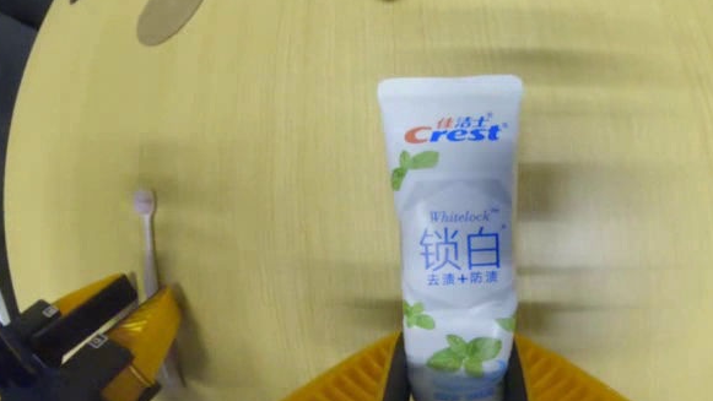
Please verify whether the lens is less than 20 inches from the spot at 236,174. Yep
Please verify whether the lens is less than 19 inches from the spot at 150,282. Yep
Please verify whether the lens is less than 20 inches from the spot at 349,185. Yep
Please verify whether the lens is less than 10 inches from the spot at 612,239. Yep
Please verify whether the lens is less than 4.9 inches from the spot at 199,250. Nope
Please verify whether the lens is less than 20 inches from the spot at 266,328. Yep
